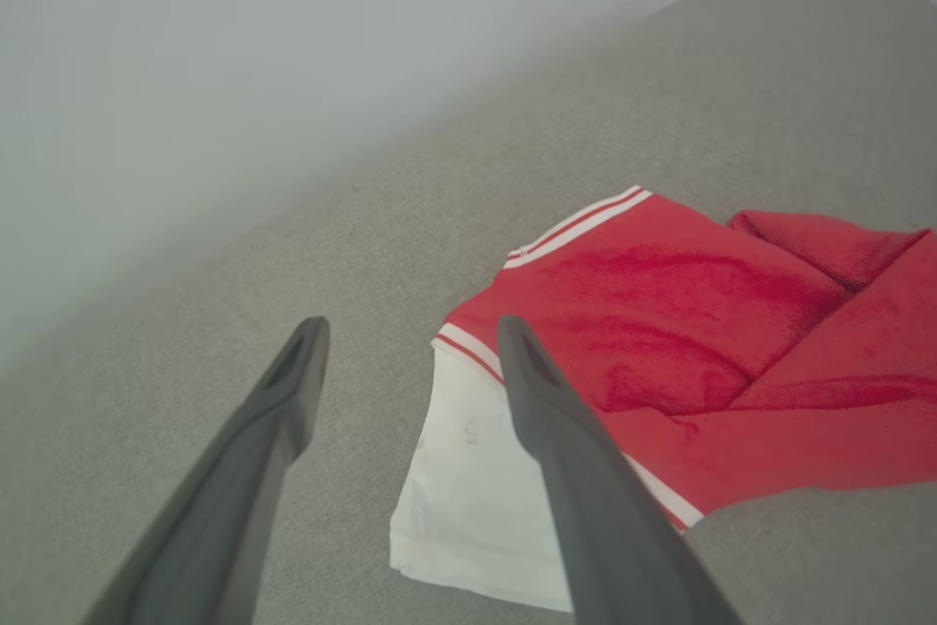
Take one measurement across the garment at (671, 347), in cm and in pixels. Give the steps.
Physical size ≈ 19.6 cm
Edges: (632, 189), (712, 511)
Size in the image = sqrt((712 - 632)^2 + (511 - 189)^2) = 332 px
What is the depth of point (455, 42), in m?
0.54
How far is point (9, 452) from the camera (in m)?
0.32
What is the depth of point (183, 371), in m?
0.32
